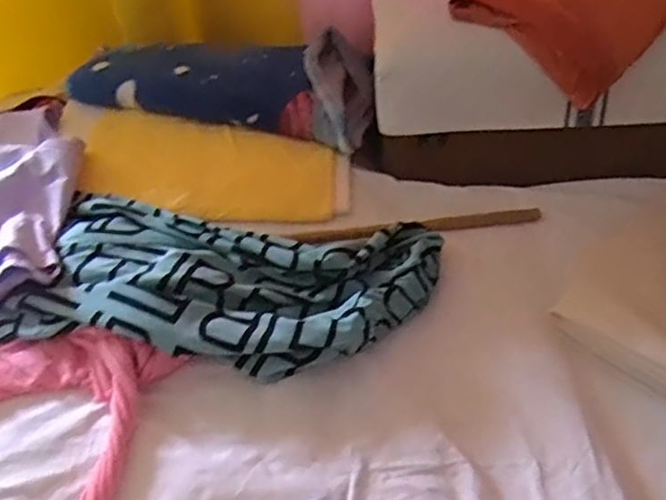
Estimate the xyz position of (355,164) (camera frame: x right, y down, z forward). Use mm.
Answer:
(31, -115, 817)

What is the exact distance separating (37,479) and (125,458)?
0.251 feet

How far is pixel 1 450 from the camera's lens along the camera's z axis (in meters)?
0.555

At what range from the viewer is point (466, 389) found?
0.622m

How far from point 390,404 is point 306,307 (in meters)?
0.136

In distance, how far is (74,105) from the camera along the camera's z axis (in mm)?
881

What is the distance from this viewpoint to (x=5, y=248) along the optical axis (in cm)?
61.7

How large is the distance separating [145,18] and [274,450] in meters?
0.745

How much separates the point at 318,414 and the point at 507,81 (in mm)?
480

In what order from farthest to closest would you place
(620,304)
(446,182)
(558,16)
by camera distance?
1. (446,182)
2. (558,16)
3. (620,304)

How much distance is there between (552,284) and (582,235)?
0.094m

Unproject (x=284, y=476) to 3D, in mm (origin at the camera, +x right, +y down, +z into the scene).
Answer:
(-44, 207, 550)

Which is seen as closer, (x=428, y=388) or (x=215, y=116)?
(x=428, y=388)

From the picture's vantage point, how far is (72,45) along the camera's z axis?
3.309 feet

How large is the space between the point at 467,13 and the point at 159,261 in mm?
473

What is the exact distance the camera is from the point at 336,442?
592mm

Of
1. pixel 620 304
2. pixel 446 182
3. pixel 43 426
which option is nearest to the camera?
pixel 43 426

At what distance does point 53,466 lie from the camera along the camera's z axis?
542 mm

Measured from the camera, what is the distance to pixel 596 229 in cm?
74.1

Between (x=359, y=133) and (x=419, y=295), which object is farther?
(x=359, y=133)

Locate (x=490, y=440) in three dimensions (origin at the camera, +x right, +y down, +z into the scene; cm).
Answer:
(15.5, 18.7, 59.1)

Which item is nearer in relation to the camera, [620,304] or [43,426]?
[43,426]

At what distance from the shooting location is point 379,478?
560 millimetres
